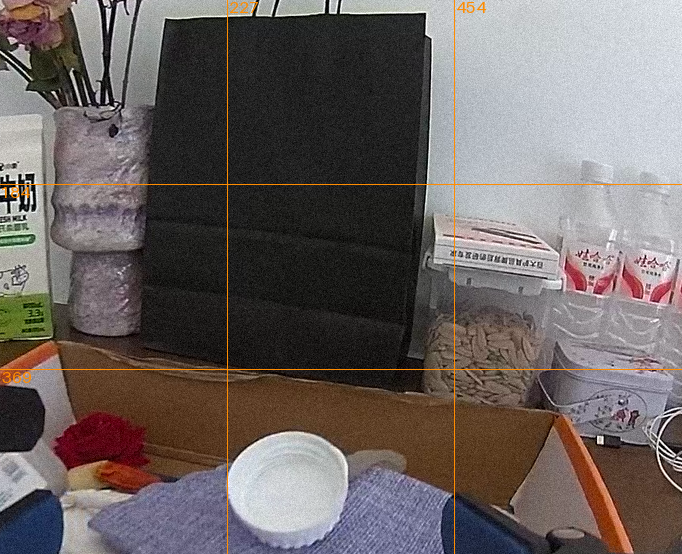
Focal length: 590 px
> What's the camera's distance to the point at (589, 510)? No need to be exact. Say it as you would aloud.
twenty-four centimetres
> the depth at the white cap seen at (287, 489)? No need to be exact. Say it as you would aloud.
nineteen centimetres
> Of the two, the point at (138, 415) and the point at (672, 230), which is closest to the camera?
the point at (138, 415)
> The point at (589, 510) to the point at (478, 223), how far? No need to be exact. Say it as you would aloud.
thirty-four centimetres
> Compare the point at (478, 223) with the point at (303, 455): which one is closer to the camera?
the point at (303, 455)
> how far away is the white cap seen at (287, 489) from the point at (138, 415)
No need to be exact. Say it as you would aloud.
twenty-one centimetres
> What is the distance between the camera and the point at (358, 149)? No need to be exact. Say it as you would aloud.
forty-eight centimetres
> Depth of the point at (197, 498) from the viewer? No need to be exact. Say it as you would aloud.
twenty-one centimetres
